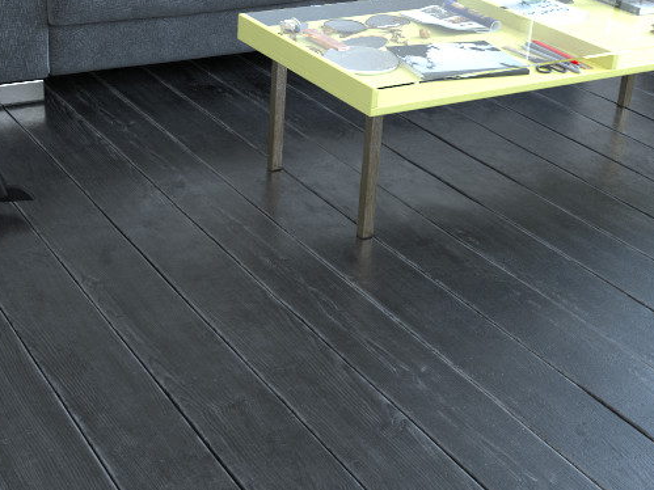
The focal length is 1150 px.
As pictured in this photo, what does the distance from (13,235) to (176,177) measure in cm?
49

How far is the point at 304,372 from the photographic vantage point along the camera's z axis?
2157 millimetres

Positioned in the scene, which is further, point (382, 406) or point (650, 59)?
point (650, 59)

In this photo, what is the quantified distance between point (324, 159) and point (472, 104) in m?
0.69

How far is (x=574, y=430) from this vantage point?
206 cm

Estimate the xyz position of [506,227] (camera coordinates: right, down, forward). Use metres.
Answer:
(0.43, -0.04, 2.77)

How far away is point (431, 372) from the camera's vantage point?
219 centimetres

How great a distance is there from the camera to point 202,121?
3.27m

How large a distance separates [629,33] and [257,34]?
8.34 m

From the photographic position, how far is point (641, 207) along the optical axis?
293cm

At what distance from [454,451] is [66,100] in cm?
186

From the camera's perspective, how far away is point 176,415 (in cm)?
201

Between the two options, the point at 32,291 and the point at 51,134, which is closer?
the point at 32,291

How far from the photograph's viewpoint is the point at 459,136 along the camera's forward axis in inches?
129

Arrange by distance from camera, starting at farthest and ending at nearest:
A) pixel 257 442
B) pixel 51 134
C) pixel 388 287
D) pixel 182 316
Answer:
1. pixel 51 134
2. pixel 388 287
3. pixel 182 316
4. pixel 257 442

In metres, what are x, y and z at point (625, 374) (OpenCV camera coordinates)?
(0.56, 0.24, 2.23)

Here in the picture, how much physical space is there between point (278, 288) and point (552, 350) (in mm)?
570

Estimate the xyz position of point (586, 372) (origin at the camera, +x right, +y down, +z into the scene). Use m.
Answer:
(0.49, 0.24, 2.22)

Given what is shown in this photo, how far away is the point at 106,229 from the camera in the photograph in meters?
2.62

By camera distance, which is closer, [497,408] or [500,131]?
[497,408]

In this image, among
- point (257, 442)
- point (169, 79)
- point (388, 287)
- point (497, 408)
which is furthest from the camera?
point (169, 79)

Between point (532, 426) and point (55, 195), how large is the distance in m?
1.31

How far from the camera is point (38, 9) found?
3.18 metres
